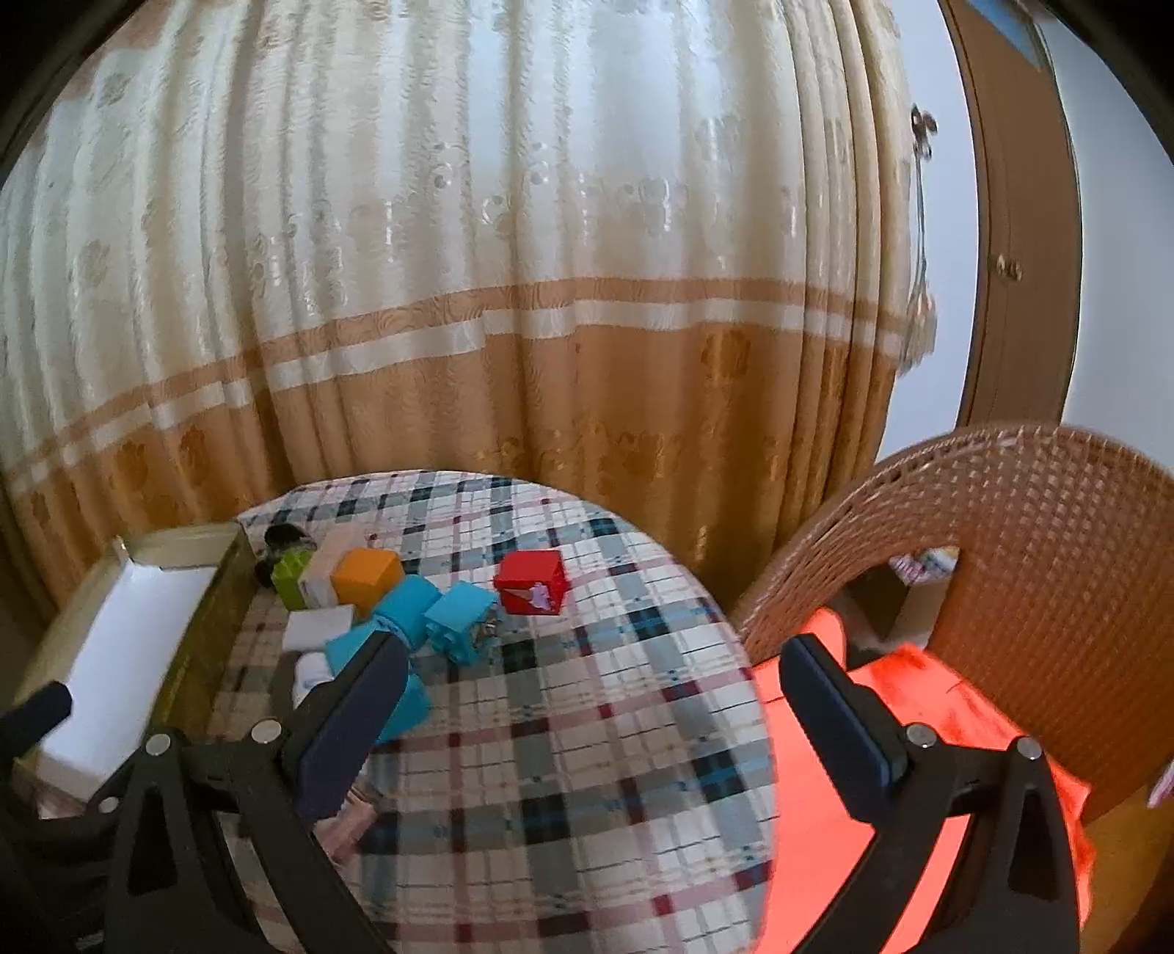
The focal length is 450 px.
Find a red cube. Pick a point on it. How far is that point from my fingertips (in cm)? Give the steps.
Where the fingertips would meet: pixel (596, 629), depth: about 12.9 cm
Red cube: pixel (532, 577), depth: about 28.1 cm
Forward = object depth - fingertip depth = 28.1 - 12.9 = 15.2 cm
Right of the fingertips: about -3.9 cm
Down from the fingertips: about 0.9 cm
Straight-line distance = sqrt(forward^2 + right^2 + down^2) = sqrt(15.2^2 + (-3.9)^2 + 0.9^2) = 15.7 cm
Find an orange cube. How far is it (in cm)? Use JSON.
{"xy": [365, 574], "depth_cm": 27.7}
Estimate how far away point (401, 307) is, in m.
0.433
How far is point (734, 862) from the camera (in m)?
0.139
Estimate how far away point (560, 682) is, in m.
0.241
